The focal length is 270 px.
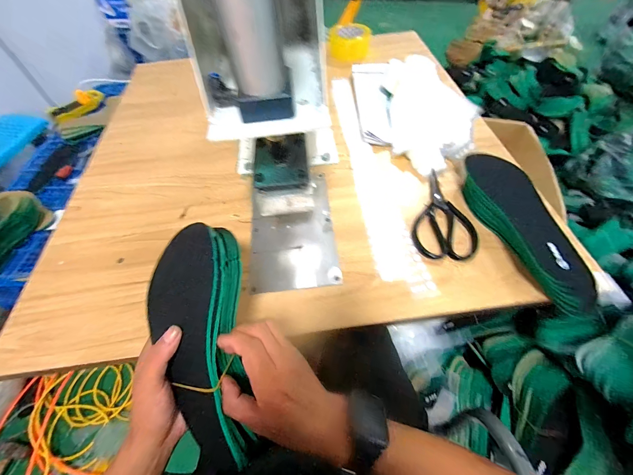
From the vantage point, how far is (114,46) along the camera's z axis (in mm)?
1597

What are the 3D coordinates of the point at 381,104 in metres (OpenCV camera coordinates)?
(0.154, -0.316, 0.634)

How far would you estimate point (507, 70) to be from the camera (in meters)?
1.78

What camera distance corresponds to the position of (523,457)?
1.142 ft

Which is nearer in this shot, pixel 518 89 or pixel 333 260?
pixel 333 260

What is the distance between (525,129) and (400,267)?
4.299 feet

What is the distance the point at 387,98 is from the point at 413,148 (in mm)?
182

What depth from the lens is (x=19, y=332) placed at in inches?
16.12

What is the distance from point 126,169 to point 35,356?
0.38 m

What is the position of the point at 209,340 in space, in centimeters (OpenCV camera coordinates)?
(-9.9, 9.5, 24.7)

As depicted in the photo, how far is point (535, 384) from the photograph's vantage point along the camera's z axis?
668 millimetres

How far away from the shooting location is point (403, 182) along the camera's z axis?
50.8 centimetres

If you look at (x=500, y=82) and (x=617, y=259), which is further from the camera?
(x=500, y=82)

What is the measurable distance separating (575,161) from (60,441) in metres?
2.75

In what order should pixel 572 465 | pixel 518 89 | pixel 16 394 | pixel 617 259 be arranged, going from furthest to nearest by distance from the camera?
pixel 518 89
pixel 16 394
pixel 617 259
pixel 572 465

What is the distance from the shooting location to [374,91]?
655 millimetres

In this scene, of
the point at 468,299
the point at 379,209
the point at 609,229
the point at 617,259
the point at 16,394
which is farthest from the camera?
the point at 16,394

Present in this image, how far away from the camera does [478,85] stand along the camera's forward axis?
6.313ft

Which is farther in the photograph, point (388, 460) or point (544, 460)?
point (544, 460)

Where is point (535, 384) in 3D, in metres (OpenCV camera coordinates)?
(0.549, 0.368, 0.668)

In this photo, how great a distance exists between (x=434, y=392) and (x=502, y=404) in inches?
7.29

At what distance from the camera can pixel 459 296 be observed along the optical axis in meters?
0.38

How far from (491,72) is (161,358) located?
245.7cm
